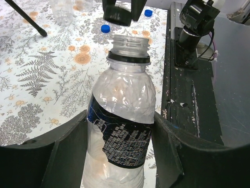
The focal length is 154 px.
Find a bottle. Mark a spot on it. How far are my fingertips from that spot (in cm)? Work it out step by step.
Where the fingertips would meet: pixel (120, 114), depth ≈ 14.9 cm
Bottle: pixel (121, 117), depth ≈ 9.8 cm
Forward = object depth - fingertip depth = 9.8 - 14.9 = -5.1 cm
Right of the fingertips ≈ 0.1 cm
Down from the fingertips ≈ -0.4 cm
Straight-line distance = √(forward² + right² + down²) = √((-5.1)² + 0.1² + (-0.4)²) = 5.1 cm
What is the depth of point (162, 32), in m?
0.543
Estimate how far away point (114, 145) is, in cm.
10.6
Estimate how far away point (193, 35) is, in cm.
44.0
